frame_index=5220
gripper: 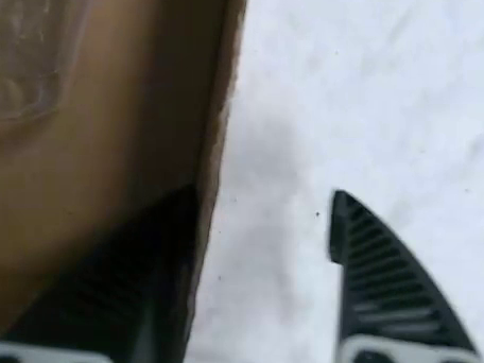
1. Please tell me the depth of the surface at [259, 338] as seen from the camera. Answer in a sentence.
The surface at [259, 338] sits 157 mm from the camera.
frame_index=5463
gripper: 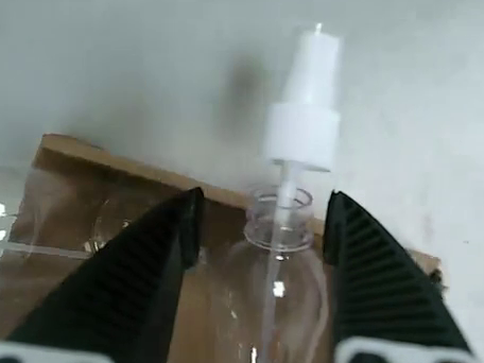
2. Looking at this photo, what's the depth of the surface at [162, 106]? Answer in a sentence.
Along the camera's viewing axis, the surface at [162, 106] is 242 mm out.
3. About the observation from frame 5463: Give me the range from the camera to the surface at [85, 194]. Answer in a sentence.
The surface at [85, 194] has a depth from the camera of 217 mm.
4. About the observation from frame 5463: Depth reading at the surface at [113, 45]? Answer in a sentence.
The estimated depth of the surface at [113, 45] from the camera is 260 mm.
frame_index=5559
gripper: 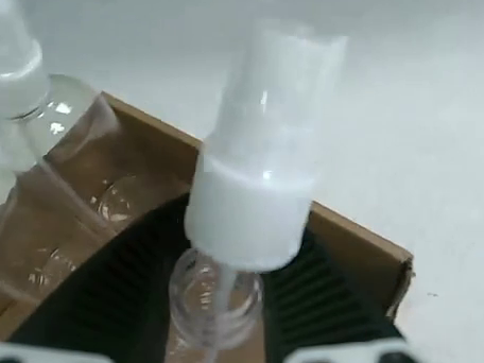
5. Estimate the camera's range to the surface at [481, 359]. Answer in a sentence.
The picture puts the surface at [481, 359] at a depth of 196 mm.
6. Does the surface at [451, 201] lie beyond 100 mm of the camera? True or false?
true
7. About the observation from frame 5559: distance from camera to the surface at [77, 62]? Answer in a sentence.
Relative to the camera, the surface at [77, 62] sits at a depth of 326 mm.
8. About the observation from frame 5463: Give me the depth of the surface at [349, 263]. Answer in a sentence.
Seen from the camera, the surface at [349, 263] lies at a depth of 109 mm.
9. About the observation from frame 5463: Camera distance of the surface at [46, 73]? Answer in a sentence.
The surface at [46, 73] sits 274 mm from the camera.
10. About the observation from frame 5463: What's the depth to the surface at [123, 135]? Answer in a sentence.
The estimated depth of the surface at [123, 135] from the camera is 248 mm.
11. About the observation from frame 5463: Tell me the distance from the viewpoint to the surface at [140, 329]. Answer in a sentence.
The z-distance from the camera to the surface at [140, 329] is 90 mm.
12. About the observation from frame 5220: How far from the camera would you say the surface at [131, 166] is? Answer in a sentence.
The surface at [131, 166] sits 145 mm from the camera.
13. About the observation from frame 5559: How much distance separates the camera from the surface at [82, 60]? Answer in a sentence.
From the look of it, the surface at [82, 60] is 326 mm from the camera.
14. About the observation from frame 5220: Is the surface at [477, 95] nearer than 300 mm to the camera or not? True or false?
true
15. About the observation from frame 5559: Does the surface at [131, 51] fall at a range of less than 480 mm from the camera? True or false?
true
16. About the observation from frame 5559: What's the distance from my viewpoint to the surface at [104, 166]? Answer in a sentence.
Measured from the camera, the surface at [104, 166] is 233 mm away.
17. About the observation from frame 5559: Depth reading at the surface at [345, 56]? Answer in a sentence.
Measured from the camera, the surface at [345, 56] is 282 mm away.
